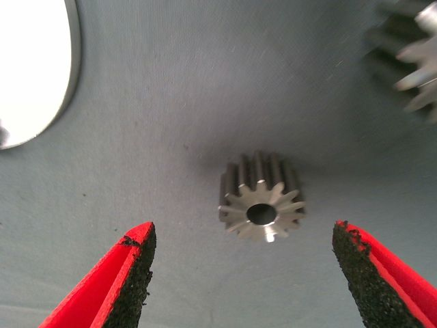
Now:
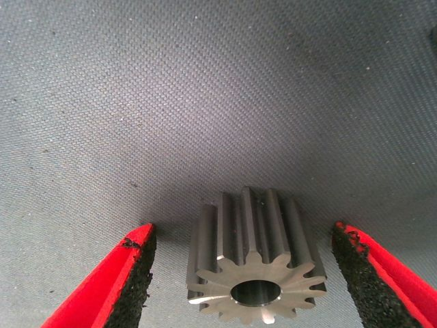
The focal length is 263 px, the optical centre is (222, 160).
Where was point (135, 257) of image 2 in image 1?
on the gripper
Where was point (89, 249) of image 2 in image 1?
[140, 193]
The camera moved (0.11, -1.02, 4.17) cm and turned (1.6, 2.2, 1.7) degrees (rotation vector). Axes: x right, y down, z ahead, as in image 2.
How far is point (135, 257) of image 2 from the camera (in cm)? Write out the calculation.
Match in image 1: it moves with the camera, so can't triangulate
Estimated depth ≈ 7.5 cm
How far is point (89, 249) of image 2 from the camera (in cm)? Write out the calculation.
Match in image 1: (140, 193)
Lens distortion: small
Corrected for the turn = (140, 193) rotated by (-1.6, -2.2, -1.7) degrees = (130, 204)
Shift in y = 204 - 249 = -45 px
Pixels from centre = 204 - 160 = 44 px
Depth = (focal length × move down - pixels from centre × move ahead) / shift = (263 × (-1.02) - 44 × 4.17) / (-45) = (-268.26 - 183.48) / (-45) = -451.74 / (-45) = 10.0 cm
